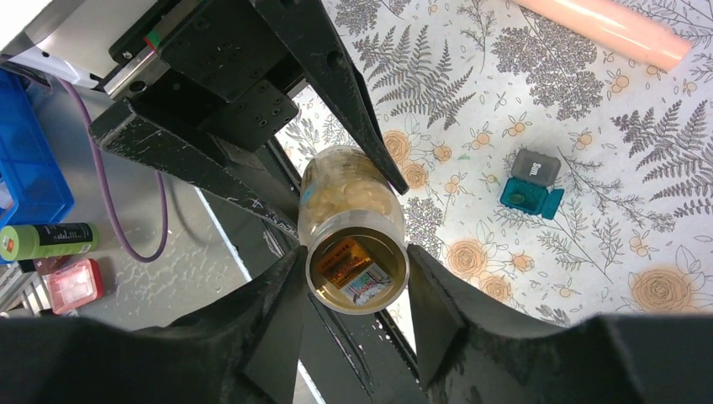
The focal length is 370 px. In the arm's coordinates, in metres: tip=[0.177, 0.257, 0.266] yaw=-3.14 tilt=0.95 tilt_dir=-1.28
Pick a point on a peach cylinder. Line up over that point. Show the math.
Peach cylinder: at (640, 38)
Spot straight below the gripper: (357, 250)
Error right in the picture ~ 0.167 m
Error up in the picture ~ 0.165 m
Picture right, in the arm's axes = (cos(yaw), sin(yaw)) = (cos(-3.14), sin(-3.14)) = (-1.000, -0.002)
Picture up, in the arm's axes = (-sin(yaw), cos(yaw)) = (0.002, -1.000)
Move = error right * picture right + error up * picture up = 0.167 * (-1.000, -0.002) + 0.165 * (0.002, -1.000) = (-0.167, -0.165) m
Target = tip + move = (0.177, 0.257) + (-0.167, -0.165) = (0.010, 0.092) m
Length of the move = sqrt((-0.167)**2 + (-0.165)**2) = 0.235 m
Lined up before the move (within 0.02 m)? 0.235 >= 0.02, so no
